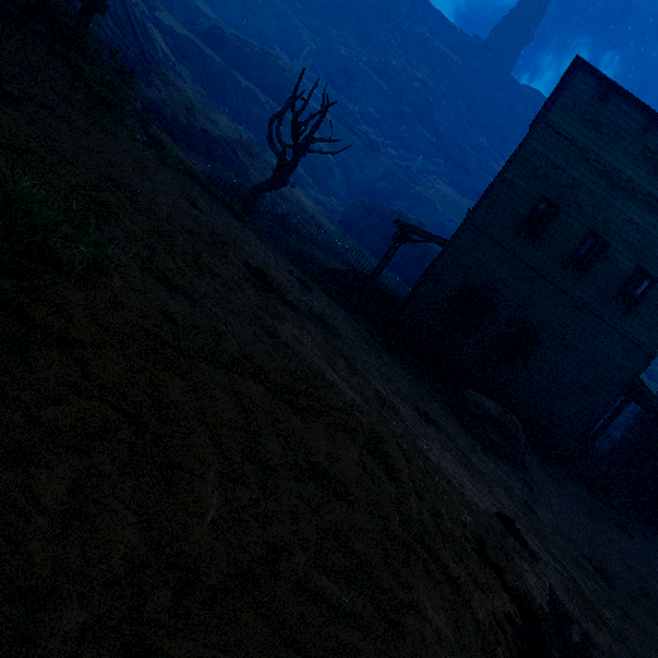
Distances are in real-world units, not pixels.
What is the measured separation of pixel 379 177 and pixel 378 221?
32.2 meters

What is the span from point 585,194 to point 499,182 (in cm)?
284

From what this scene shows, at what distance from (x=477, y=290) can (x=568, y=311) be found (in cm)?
322

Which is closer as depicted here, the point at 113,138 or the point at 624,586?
the point at 113,138

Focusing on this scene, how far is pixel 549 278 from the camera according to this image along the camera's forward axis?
1568 cm

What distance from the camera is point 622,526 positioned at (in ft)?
45.7

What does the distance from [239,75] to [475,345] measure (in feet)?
164

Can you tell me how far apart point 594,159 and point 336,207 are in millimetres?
44581

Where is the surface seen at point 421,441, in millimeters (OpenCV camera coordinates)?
(1403, 1662, 7034)

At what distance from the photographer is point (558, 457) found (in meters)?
16.5

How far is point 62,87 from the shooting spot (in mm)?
9202

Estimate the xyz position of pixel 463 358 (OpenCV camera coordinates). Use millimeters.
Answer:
(4881, 1054, 16758)

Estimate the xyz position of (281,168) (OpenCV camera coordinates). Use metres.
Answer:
(-1.87, -6.59, 19.93)

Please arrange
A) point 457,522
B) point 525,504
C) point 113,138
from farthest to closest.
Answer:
point 525,504 → point 113,138 → point 457,522

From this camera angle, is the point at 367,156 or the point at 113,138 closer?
the point at 113,138

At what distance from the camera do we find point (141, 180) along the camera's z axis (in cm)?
801

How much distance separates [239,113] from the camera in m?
52.4

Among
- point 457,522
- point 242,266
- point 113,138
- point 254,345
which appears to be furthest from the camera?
point 113,138

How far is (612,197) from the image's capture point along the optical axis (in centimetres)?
1485

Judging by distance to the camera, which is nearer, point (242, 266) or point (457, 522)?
point (457, 522)

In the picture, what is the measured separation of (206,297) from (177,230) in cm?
273

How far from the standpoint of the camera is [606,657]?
6572mm

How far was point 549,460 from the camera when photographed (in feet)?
53.5
